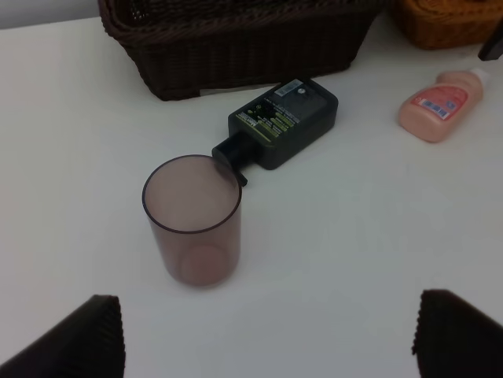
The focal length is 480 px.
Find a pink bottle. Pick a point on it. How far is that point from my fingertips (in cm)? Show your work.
Where the fingertips would meet: at (268, 308), depth ≈ 12.4 cm
Pink bottle: at (430, 114), depth ≈ 47.6 cm
Ahead = object depth − fingertip depth = 47.6 − 12.4 = 35.2 cm
Right of the fingertips ≈ 17.0 cm
Down from the fingertips ≈ -10.7 cm
Straight-line distance = √(ahead² + right² + down²) = √(35.2² + 17.0² + (-10.7)²) = 40.5 cm
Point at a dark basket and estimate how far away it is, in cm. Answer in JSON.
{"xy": [189, 46], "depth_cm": 46.7}
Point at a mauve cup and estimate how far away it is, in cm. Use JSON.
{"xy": [191, 198], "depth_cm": 37.8}
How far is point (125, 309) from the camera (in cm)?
38.2
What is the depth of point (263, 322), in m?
0.375
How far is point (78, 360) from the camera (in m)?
0.097
